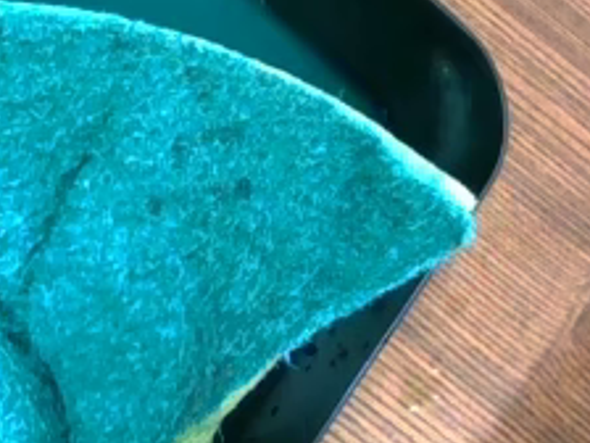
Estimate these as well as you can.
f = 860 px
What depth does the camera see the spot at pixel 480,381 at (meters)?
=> 0.247 meters
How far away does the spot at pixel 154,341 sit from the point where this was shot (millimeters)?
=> 89 millimeters
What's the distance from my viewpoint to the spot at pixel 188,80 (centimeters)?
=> 10.1 centimeters
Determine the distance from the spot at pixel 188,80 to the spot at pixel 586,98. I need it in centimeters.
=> 19.3 centimeters
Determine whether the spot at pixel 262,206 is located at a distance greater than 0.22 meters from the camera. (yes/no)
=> no
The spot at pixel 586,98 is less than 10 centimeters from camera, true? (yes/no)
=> no
